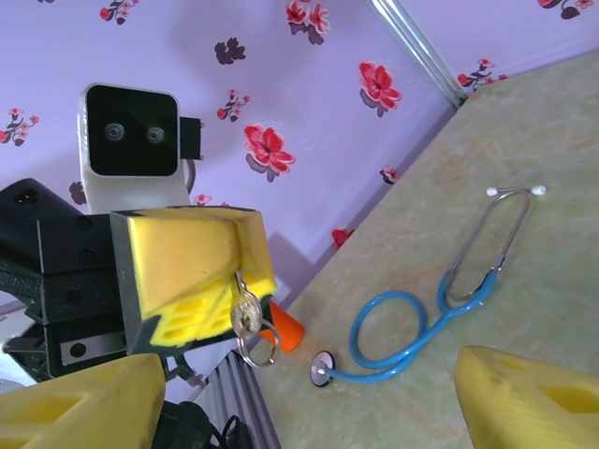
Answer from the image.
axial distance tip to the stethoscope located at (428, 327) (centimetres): 24.8
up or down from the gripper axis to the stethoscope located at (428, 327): down
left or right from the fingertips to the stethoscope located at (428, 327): right
